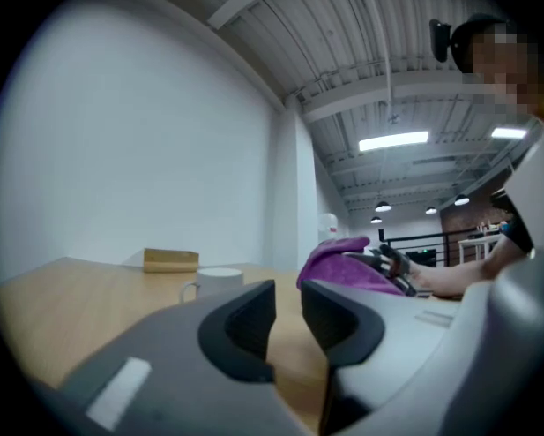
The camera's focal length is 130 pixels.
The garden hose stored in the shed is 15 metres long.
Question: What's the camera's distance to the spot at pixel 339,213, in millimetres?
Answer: 3343 mm or so.

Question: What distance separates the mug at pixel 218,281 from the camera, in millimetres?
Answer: It's 164 mm away.

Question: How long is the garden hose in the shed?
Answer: The garden hose is 15 metres long.

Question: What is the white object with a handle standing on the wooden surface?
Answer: A mug

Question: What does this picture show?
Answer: A low view past a gripper's dark fingers shows a wooden table with a white mug, a small tan object and a purple cloth, with a person at the right in a large room with a high ceiling.

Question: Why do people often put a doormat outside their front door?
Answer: People use it to wipe dirt off their shoes before going inside.

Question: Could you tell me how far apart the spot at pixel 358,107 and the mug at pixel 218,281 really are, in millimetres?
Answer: They're about 2326 mm apart.

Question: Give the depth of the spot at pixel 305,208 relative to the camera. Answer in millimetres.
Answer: That's 1094 mm.

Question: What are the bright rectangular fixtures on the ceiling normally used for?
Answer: Lighting the room

